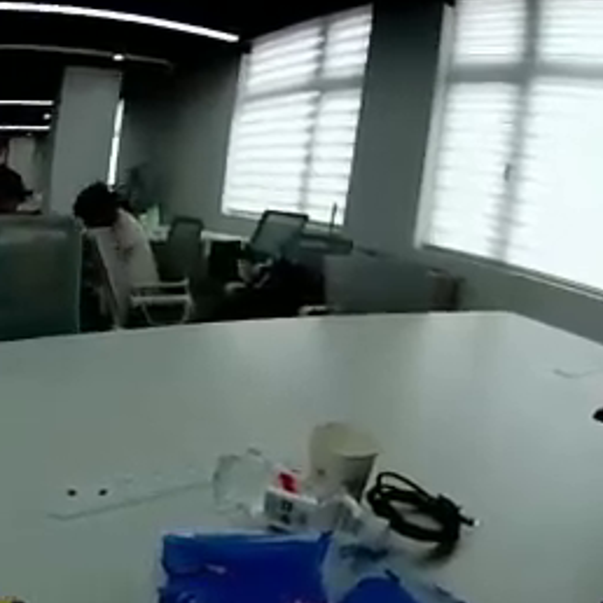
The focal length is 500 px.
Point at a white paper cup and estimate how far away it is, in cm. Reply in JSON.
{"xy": [340, 470], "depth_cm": 49.9}
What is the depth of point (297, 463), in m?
0.55
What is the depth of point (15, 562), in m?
0.34
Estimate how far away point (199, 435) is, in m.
0.59
